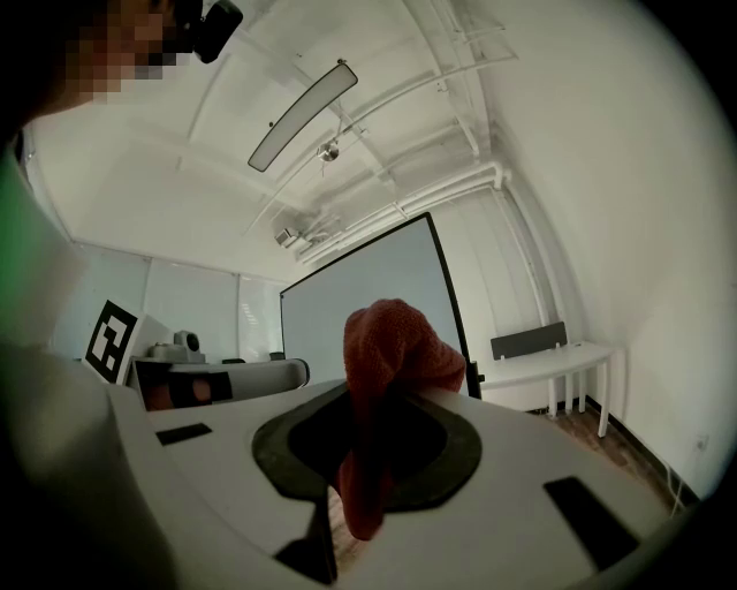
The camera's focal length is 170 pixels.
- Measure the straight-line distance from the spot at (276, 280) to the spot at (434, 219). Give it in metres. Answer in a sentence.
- The vector from the spot at (276, 280) to the spot at (434, 219) has a length of 2.655 metres.
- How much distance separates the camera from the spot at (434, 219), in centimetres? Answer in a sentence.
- The distance from the camera to the spot at (434, 219) is 224.8 centimetres.
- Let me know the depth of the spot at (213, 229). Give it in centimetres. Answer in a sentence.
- The spot at (213, 229) sits 197.7 centimetres from the camera.
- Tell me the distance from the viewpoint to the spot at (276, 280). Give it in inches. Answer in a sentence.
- The distance between the lens and the spot at (276, 280) is 107.9 inches.
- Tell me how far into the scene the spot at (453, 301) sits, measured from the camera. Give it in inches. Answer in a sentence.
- Measured from the camera, the spot at (453, 301) is 22.2 inches away.
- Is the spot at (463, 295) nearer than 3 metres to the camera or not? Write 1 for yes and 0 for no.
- 1
